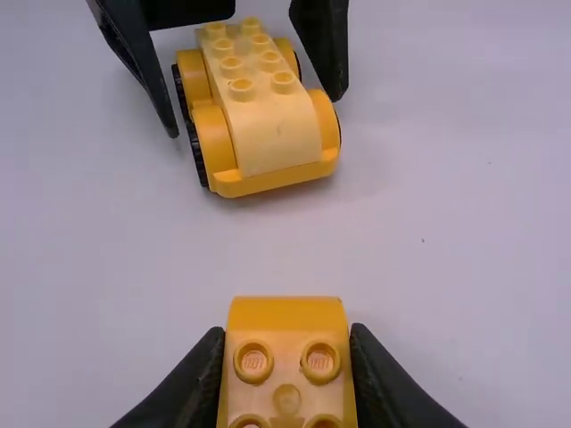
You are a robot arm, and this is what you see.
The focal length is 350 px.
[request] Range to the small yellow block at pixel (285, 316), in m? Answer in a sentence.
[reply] The range from the camera to the small yellow block at pixel (285, 316) is 0.091 metres.
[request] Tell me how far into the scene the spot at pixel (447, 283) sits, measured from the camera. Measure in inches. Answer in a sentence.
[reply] The range from the camera to the spot at pixel (447, 283) is 5.1 inches.
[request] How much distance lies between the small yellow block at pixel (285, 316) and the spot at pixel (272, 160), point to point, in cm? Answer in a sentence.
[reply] Taking depth into account, the small yellow block at pixel (285, 316) and the spot at pixel (272, 160) are 6.2 centimetres apart.
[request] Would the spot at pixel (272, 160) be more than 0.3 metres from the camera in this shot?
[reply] no
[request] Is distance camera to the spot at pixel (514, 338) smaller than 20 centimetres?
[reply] yes
